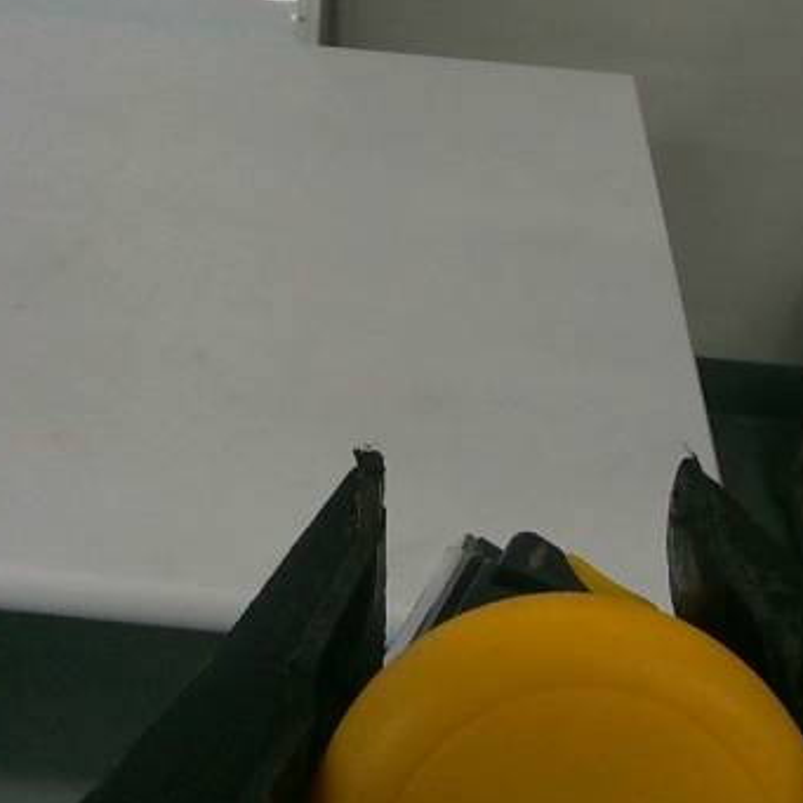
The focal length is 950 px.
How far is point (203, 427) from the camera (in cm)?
44.2
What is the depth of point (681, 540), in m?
0.096
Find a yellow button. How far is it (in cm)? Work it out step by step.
Position in the image: (580, 724)
Edges: (354, 708), (782, 708)
Apparent span = 782 - 354 = 428 px
Physical span ~ 3.1 cm
Distance from the camera = focal length * physical span / apparent span = 950 * 3.1 / 428 = 6.9 cm
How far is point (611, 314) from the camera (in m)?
0.533
